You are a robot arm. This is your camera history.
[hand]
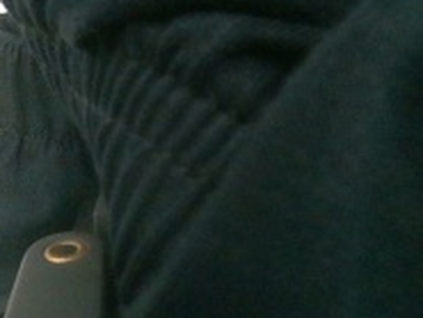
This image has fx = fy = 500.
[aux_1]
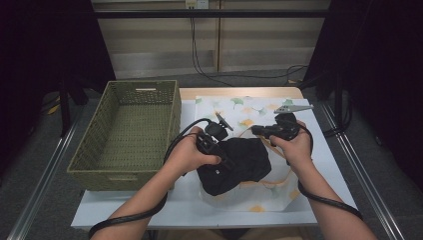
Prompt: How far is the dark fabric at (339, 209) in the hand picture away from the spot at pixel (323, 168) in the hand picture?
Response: about 5 mm

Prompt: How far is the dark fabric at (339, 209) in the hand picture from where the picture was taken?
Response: about 62 mm

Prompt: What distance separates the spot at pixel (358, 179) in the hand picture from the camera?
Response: about 63 mm

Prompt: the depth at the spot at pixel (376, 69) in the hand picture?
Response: about 66 mm

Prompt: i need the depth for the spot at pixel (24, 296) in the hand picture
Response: about 75 mm

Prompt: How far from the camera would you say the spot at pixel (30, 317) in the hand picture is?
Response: about 72 mm

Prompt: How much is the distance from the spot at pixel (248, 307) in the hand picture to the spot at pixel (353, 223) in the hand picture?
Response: about 16 mm

